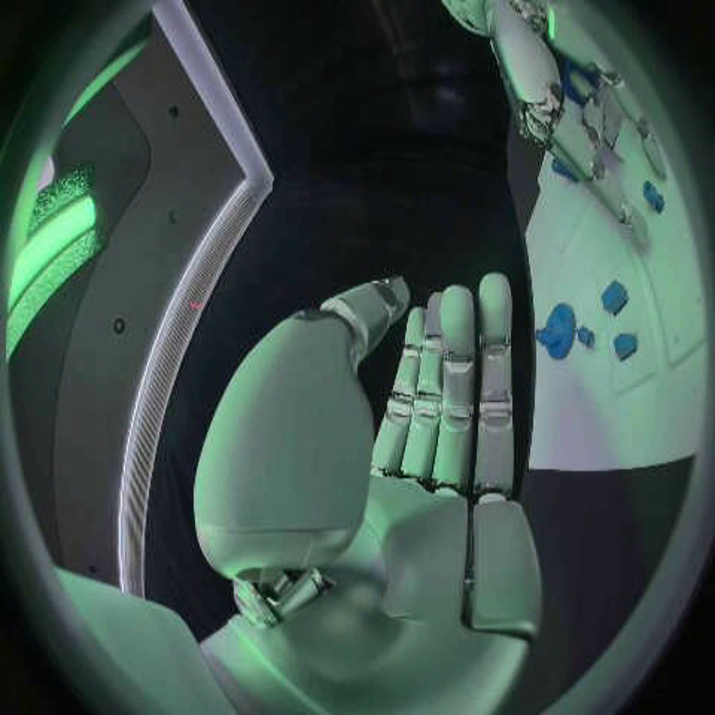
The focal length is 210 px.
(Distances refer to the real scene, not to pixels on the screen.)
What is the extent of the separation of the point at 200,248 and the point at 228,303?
1.463 feet

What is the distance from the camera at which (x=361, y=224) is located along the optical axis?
2.776ft

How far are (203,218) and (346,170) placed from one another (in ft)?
3.320

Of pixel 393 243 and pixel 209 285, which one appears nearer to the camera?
pixel 393 243

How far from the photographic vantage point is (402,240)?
748 mm

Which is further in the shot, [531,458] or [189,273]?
[189,273]

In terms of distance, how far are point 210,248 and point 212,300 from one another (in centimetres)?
29.7

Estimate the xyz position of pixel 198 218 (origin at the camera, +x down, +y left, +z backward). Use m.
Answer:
(-0.759, 1.106, -0.998)

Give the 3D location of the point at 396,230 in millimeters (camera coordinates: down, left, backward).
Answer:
(-421, -156, -772)

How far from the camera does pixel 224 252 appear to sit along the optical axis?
1130 millimetres

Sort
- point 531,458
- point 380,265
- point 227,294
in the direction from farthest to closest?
point 227,294, point 380,265, point 531,458

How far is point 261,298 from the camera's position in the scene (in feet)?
3.059

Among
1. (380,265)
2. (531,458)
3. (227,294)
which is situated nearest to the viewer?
(531,458)

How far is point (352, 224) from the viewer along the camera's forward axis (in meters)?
0.866

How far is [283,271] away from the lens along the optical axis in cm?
93.0

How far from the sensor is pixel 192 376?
94.7 cm

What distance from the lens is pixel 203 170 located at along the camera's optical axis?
92.5 cm

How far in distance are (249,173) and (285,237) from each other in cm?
75.0

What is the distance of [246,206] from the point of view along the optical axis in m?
1.202

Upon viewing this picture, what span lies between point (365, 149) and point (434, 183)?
451 millimetres

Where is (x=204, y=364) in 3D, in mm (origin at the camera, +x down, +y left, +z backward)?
(38, 875, -940)

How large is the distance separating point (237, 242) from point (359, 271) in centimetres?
103.8
